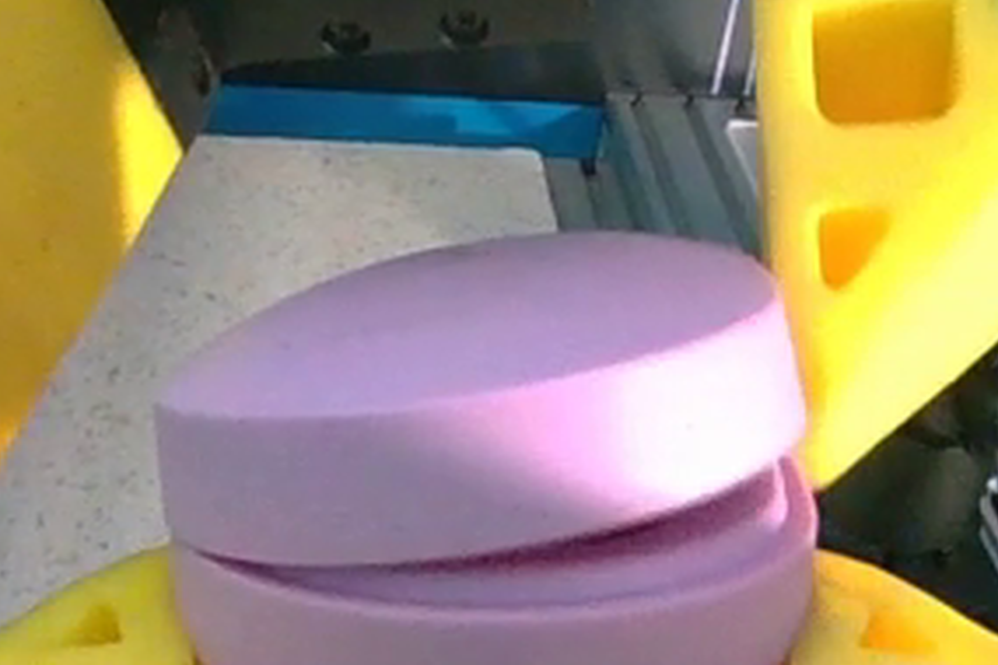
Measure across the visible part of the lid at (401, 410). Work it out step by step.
True size ~ 3.7 cm
Edge pixels: (159, 445), (794, 355)
Size in pixels = sqrt((794 - 159)**2 + (445 - 355)**2) = 641 px
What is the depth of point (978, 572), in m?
0.47
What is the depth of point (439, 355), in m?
0.07
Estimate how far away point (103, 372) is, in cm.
52.1
